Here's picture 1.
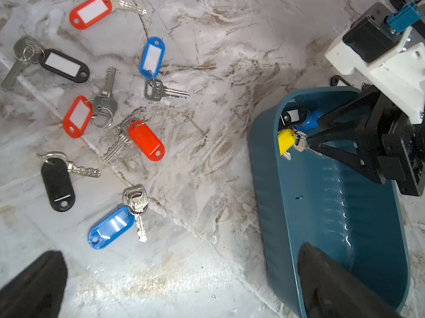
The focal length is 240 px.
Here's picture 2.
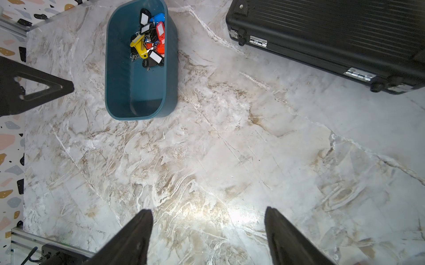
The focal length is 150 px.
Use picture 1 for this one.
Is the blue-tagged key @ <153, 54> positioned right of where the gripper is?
No.
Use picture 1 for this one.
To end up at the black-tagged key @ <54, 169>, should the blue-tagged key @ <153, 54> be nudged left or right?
Left.
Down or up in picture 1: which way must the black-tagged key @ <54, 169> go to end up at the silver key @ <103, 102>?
Up.
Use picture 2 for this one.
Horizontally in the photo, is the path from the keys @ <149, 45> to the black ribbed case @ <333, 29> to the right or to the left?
Right.
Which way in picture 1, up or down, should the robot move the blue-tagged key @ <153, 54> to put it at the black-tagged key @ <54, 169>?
Down.
